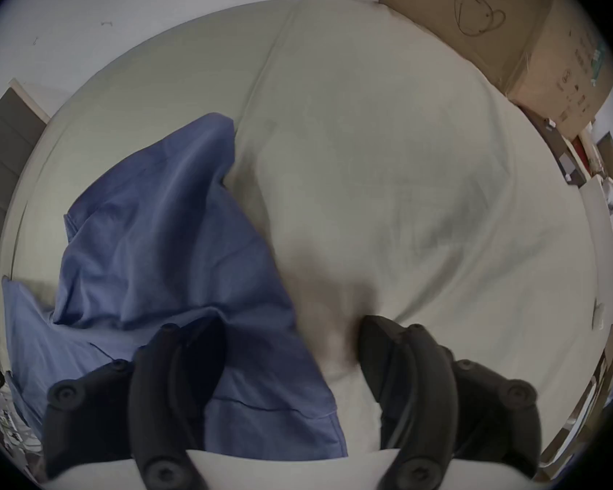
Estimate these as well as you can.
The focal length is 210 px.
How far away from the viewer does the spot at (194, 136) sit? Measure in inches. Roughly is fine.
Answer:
5 in
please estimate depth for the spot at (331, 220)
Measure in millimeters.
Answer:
110 mm
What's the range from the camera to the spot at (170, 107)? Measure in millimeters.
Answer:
142 mm
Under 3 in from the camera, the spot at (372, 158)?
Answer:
No
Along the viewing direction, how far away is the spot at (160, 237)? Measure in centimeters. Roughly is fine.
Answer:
11 cm
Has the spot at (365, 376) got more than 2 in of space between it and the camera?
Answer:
Yes
